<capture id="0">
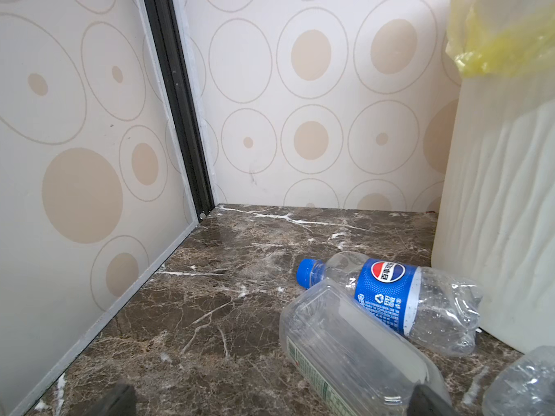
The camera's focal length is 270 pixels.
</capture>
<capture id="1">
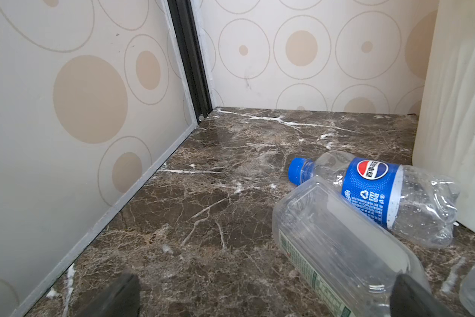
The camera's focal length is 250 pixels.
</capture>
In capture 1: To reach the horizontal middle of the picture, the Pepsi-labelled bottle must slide left.
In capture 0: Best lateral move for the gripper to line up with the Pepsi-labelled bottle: right.
